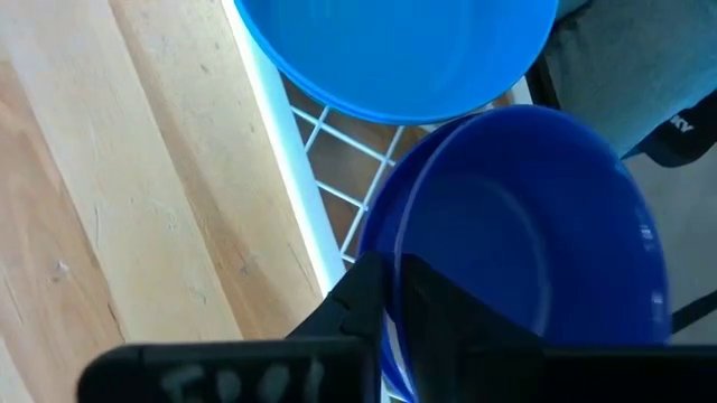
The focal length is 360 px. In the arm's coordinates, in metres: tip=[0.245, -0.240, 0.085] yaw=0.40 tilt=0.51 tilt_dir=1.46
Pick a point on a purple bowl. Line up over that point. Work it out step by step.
Purple bowl: pixel (527, 246)
Spot straight below the gripper: (348, 257)
Error right in the picture ~ 0.069 m
Error up in the picture ~ 0.006 m
Picture right, in the arm's axes = (cos(yaw), sin(yaw)) = (cos(0.40), sin(0.40)) = (0.921, 0.389)
Picture up, in the arm's axes = (-sin(yaw), cos(yaw)) = (-0.389, 0.921)
Move = error right * picture right + error up * picture up = 0.069 * (0.921, 0.389) + 0.006 * (-0.389, 0.921) = (0.061, 0.032) m
Target = tip + move = (0.245, -0.240) + (0.061, 0.032) = (0.306, -0.208) m
Distance to move = sqrt(0.061**2 + 0.032**2) = 0.069 m
Lined up to begin with (within 0.02 m)? 0.069 >= 0.02, so no
